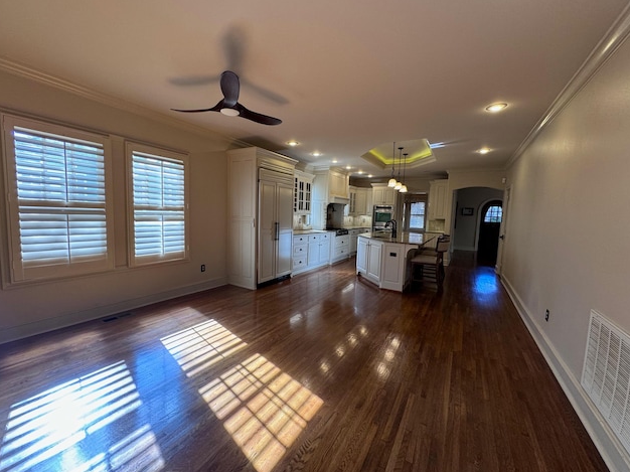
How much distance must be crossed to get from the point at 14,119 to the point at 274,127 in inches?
106

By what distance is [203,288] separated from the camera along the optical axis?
4421 mm

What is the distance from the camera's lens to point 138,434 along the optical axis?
1.58 m

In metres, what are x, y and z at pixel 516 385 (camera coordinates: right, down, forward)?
(1.62, 1.21, 2.16)

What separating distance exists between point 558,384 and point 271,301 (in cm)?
323

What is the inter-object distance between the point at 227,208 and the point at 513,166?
5681 millimetres

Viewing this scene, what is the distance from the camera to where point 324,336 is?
9.62 ft

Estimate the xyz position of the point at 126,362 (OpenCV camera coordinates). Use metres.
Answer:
(-1.65, 1.11, 2.31)

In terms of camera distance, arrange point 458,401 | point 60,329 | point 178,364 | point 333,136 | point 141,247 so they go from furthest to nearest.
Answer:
1. point 333,136
2. point 141,247
3. point 60,329
4. point 178,364
5. point 458,401

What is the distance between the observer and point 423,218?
8655mm

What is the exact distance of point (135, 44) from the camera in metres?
2.07

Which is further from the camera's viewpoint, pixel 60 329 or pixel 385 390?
pixel 60 329

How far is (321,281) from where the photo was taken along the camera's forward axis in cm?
530

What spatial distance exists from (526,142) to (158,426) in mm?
5689

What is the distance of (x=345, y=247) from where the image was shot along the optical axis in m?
7.77

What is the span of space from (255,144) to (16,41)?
314 cm

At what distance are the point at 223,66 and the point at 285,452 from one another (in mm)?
2928

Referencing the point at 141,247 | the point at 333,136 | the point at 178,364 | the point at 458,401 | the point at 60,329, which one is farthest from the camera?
the point at 333,136

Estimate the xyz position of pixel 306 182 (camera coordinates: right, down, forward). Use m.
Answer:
(-0.22, -1.34, 6.69)

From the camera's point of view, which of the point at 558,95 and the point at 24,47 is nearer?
the point at 24,47

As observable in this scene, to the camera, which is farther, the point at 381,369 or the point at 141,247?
the point at 141,247

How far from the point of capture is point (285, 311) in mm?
3637

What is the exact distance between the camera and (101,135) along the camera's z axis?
9.88 feet
